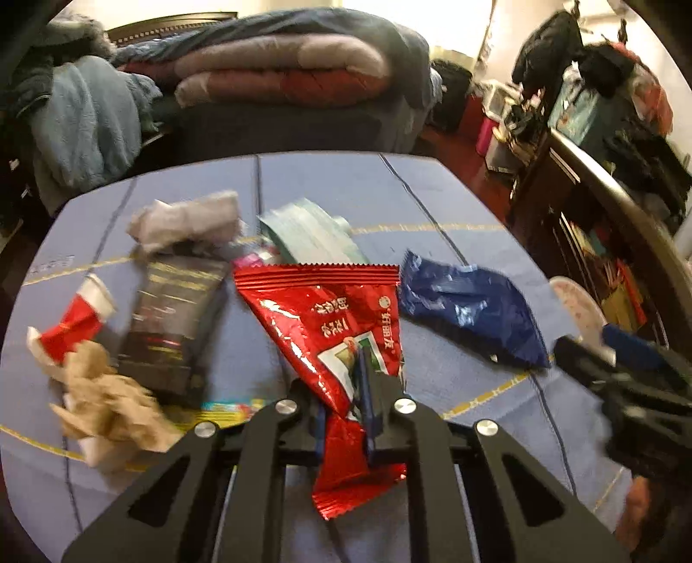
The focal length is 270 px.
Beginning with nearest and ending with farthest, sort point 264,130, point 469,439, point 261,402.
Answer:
1. point 469,439
2. point 261,402
3. point 264,130

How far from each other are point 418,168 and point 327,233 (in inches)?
9.38

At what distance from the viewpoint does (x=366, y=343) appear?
0.124 meters

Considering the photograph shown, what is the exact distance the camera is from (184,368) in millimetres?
100

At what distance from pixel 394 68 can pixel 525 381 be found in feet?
1.788

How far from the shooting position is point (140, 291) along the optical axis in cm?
12.0

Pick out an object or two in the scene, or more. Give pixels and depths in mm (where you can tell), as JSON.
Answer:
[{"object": "red-and-white paper cup", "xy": [78, 321]}, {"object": "teal pack", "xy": [312, 234], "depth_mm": 160}, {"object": "black packet", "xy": [177, 321], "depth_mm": 116}, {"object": "red snack wrapper", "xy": [320, 312], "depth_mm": 110}, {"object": "blue foil wrapper", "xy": [467, 312], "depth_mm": 165}, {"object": "blue tablecloth", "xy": [329, 186], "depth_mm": 260}]

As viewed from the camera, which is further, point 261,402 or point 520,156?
point 520,156

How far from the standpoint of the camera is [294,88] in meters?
0.418

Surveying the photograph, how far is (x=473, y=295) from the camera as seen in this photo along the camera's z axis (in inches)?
6.76

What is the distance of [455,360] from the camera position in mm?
159

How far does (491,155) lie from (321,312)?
2281 millimetres

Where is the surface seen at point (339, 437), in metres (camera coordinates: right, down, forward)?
(-0.003, 0.053, 0.083)

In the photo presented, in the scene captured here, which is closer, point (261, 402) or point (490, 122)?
point (261, 402)

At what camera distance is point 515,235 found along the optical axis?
1.151m

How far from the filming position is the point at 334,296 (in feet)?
0.399

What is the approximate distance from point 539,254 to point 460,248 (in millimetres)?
934

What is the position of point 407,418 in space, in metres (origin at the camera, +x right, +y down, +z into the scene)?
(0.018, 0.039, 0.070)
